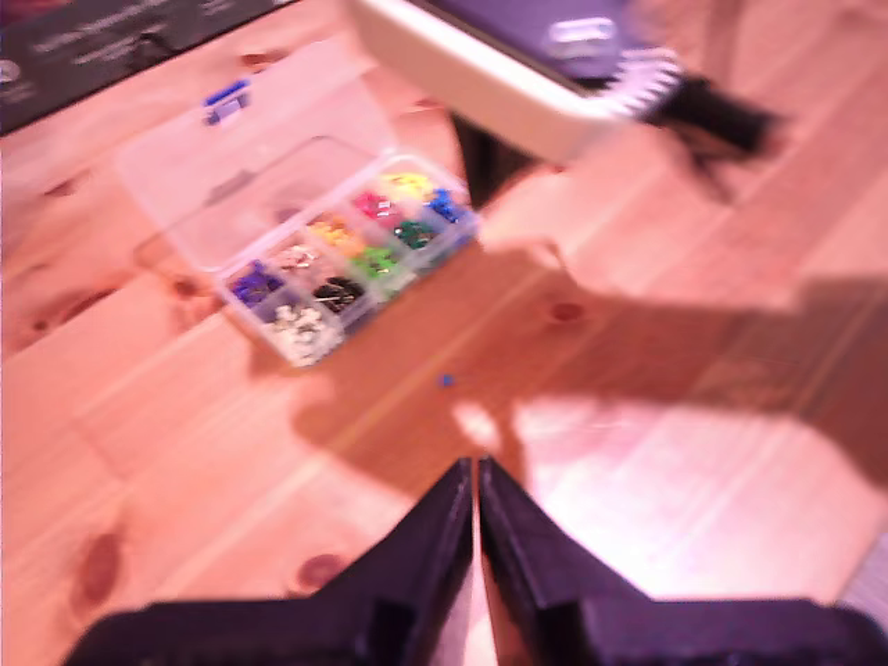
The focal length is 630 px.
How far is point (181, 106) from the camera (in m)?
0.391
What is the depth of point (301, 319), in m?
0.289
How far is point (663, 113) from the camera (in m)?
0.187
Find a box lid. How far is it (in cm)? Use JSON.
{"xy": [260, 156], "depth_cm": 35.0}
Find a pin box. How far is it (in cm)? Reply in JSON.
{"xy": [282, 186], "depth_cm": 35.1}
